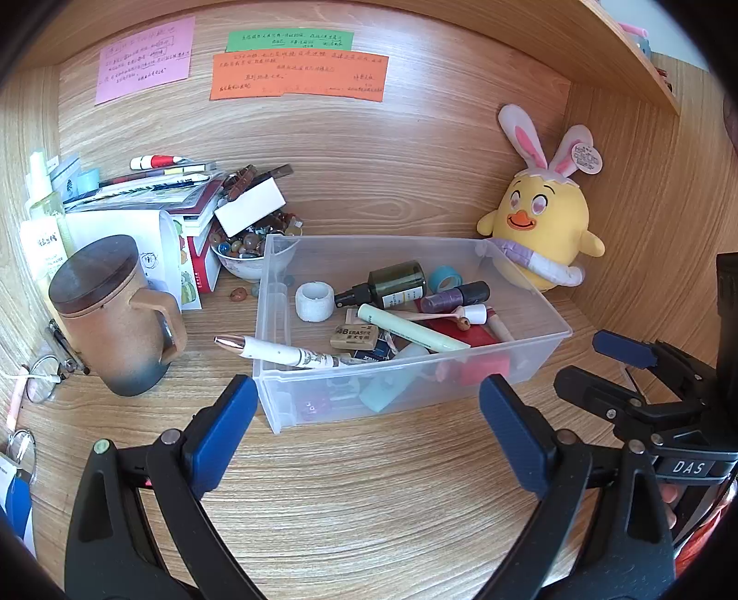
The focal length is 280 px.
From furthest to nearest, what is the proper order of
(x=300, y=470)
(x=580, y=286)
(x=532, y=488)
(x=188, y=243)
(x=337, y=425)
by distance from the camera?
1. (x=580, y=286)
2. (x=188, y=243)
3. (x=337, y=425)
4. (x=300, y=470)
5. (x=532, y=488)

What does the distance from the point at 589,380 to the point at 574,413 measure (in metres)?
0.18

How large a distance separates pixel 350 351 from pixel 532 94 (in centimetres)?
45.9

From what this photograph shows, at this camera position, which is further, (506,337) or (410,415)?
(506,337)

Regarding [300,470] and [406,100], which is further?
[406,100]

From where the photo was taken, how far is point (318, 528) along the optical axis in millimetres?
140

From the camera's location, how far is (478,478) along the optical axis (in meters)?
0.18

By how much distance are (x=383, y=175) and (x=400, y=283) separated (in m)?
0.17

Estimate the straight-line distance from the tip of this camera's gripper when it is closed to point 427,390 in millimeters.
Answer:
89

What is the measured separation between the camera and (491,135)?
1.131ft

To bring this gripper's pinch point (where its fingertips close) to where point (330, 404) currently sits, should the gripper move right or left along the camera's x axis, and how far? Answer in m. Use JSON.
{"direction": "left", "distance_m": 0.025}

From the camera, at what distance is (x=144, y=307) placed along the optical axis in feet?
0.50

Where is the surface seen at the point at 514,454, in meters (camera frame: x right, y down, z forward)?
(0.047, 0.050, 0.073)

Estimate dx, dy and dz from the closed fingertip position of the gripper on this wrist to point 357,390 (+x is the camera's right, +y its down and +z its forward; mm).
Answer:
(-7, 23, 43)

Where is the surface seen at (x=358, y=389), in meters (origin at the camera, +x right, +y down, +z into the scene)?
(-0.007, 0.056, 0.173)

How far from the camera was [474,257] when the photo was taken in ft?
1.09

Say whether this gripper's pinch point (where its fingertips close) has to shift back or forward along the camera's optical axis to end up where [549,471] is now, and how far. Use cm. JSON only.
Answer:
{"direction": "back", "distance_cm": 7.5}

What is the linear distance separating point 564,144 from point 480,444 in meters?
0.43

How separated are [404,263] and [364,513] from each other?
0.789 feet

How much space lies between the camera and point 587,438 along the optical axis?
7.82 inches

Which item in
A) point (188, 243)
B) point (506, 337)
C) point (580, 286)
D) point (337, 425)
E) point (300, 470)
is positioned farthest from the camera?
point (580, 286)

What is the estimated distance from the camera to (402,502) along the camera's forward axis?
0.528ft

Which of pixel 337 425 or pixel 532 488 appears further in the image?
pixel 337 425

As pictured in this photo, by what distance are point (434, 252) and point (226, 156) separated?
0.917 ft

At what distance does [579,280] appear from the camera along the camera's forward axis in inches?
11.84

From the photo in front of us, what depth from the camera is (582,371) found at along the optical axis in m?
0.11

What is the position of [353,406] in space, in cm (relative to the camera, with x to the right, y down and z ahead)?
(-1.1, 7.6, 19.2)
